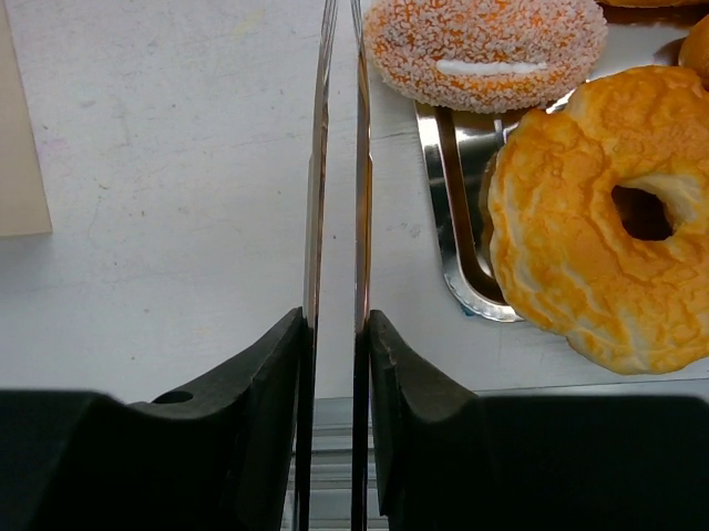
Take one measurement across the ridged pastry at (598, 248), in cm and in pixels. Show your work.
True size ≈ 13.1 cm
Opposite edges: (598, 80), (598, 363)
Size in pixels = 363 − 80 = 283 px
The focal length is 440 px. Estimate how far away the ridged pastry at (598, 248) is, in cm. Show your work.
Distance from the camera = focal length × true size ÷ size in pixels = 440 × 13.1 ÷ 283 = 20.4 cm
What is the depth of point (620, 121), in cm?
18.7
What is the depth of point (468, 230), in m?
0.243
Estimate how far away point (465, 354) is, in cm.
26.0
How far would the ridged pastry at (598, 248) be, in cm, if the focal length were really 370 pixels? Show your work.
Distance from the camera = focal length × true size ÷ size in pixels = 370 × 13.1 ÷ 283 = 17.1 cm
